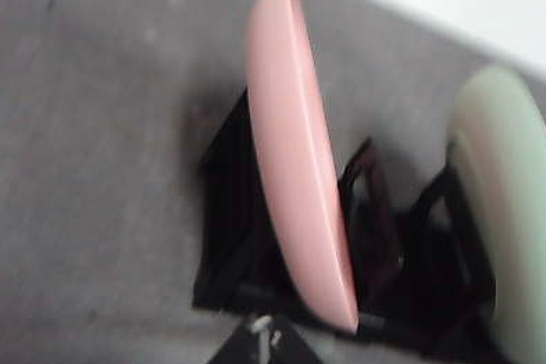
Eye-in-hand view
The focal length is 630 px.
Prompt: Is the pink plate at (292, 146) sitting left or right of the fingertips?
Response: Right

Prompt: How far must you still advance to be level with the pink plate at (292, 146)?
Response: 14.6cm

